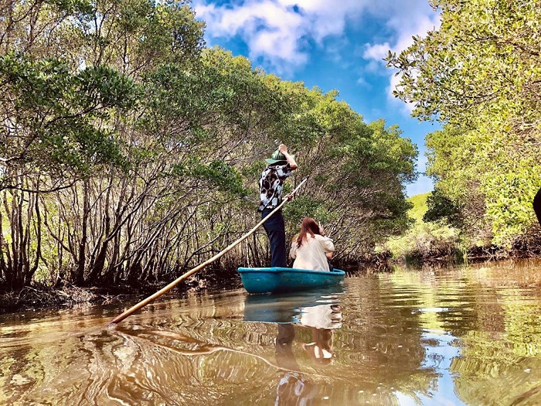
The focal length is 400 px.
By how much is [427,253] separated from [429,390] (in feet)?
108

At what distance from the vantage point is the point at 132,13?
9.91m

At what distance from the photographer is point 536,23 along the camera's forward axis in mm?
6477

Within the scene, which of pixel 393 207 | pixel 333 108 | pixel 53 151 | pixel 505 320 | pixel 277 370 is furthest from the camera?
pixel 393 207

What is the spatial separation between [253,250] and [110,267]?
934 centimetres

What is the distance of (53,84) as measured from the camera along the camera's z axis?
6254 millimetres

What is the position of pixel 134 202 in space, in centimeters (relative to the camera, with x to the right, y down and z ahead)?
(-355, -2, 1034)

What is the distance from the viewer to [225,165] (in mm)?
10594

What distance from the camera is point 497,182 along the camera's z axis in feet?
39.9

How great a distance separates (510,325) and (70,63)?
434 inches

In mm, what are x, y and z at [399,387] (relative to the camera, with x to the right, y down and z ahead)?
(460, 657, 1410)

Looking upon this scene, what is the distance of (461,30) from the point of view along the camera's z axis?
7551mm

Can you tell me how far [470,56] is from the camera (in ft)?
26.5

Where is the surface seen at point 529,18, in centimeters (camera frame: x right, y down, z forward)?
(425, -303, 653)

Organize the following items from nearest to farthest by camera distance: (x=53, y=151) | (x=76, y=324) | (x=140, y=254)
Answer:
(x=76, y=324) → (x=53, y=151) → (x=140, y=254)

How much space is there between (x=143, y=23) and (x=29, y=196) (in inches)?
201

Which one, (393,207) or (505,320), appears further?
(393,207)

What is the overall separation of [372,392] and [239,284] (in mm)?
11761

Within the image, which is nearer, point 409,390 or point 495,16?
point 409,390

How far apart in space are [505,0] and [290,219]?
34.5ft

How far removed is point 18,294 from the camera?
7.63m

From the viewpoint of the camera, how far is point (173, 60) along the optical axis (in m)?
12.0
